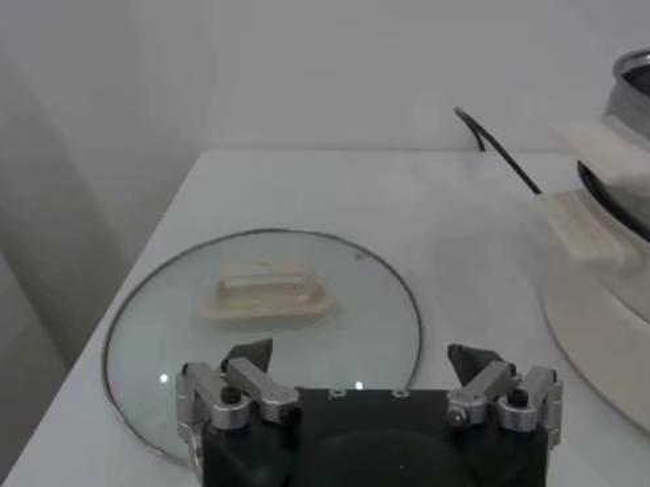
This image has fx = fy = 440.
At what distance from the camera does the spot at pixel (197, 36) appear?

59.3 cm

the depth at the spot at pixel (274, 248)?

47.9 cm

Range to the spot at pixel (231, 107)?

65.2 cm

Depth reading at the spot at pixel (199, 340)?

38.0 cm

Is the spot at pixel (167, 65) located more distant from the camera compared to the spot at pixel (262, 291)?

yes

